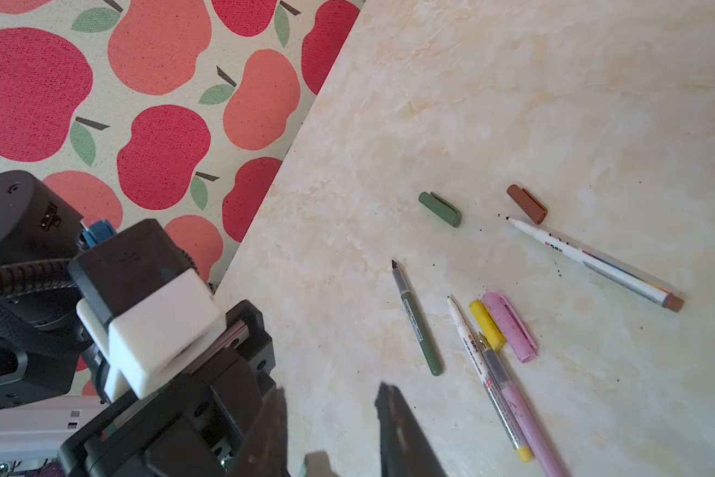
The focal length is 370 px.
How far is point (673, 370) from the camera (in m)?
0.233
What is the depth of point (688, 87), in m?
0.280
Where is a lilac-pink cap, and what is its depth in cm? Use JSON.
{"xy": [502, 311], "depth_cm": 31.3}
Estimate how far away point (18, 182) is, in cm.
18.5
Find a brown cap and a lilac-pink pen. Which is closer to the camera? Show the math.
Brown cap: pixel (531, 206), depth ≈ 32.7 cm
Lilac-pink pen: pixel (553, 468), depth ≈ 25.3 cm
Depths: 25.3 < 32.7
Closer to the camera: lilac-pink pen
